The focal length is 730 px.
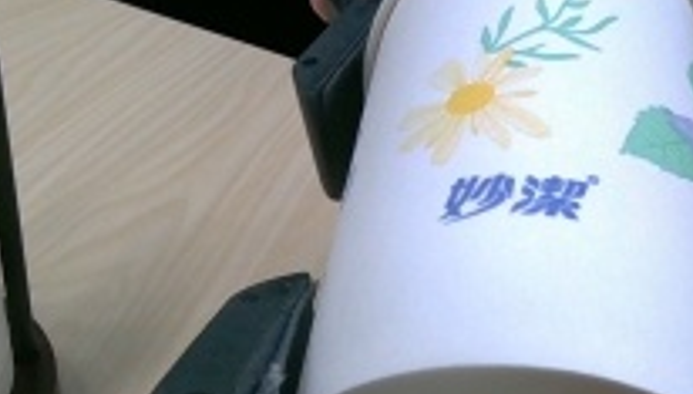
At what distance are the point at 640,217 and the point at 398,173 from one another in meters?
0.03

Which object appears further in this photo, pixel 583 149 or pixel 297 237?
pixel 297 237

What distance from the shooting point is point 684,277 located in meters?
0.07

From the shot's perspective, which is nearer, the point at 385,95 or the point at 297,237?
the point at 385,95

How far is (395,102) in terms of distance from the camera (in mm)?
94

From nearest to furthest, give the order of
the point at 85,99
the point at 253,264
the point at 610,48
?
the point at 610,48 < the point at 253,264 < the point at 85,99

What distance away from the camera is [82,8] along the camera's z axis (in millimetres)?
528

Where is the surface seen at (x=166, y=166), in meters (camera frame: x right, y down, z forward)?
(-0.089, -0.014, 0.389)

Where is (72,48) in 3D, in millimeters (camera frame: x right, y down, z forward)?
(-161, -86, 476)

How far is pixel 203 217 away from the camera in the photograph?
14.11 inches

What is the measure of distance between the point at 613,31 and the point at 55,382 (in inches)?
8.78

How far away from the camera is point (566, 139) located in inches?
3.03

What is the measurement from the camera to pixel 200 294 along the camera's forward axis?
0.31 meters

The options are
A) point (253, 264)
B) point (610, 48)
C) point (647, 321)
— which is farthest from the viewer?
point (253, 264)

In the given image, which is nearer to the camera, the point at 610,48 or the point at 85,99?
the point at 610,48

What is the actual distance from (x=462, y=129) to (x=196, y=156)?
1.098ft

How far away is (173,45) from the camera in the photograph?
0.51 m

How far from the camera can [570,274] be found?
6.6 centimetres

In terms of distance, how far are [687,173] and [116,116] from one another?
1.249 feet

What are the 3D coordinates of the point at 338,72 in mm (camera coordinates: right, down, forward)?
(-1, -22, 138)

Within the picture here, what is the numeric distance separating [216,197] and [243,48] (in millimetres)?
184

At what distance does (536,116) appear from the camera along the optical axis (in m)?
0.08

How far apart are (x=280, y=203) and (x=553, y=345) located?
0.32 metres
